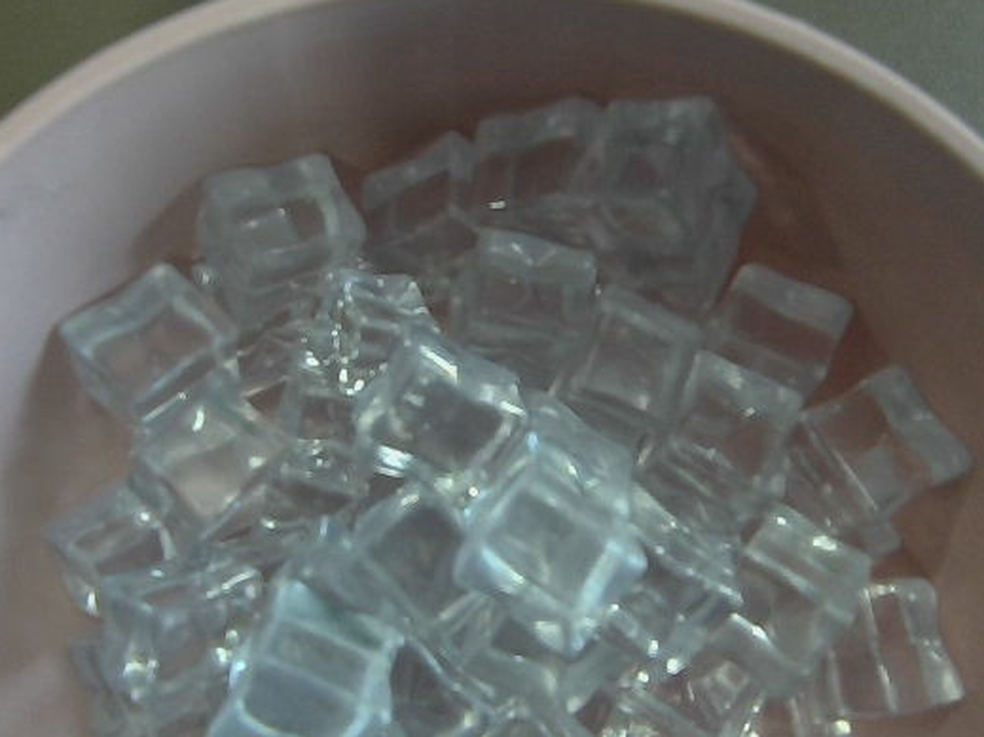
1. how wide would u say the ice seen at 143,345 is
28 millimetres or so.
